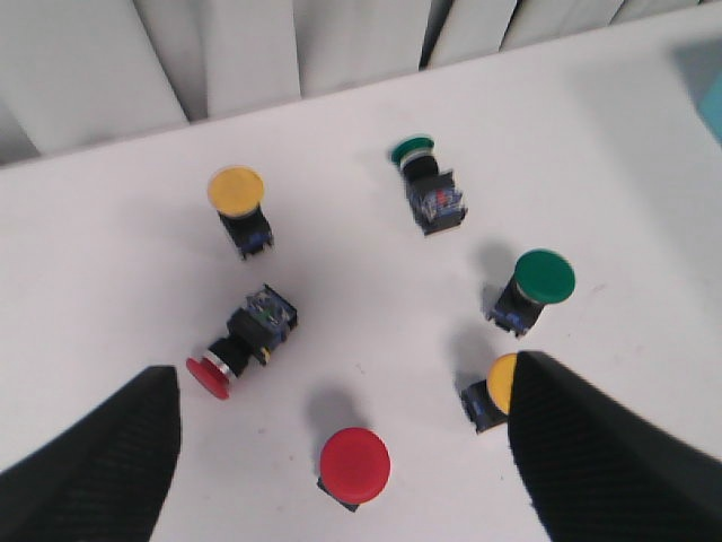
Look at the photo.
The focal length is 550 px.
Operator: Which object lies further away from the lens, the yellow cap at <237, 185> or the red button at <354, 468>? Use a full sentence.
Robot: Comparing the red button at <354, 468> and the yellow cap at <237, 185>, the more distant object is the yellow cap.
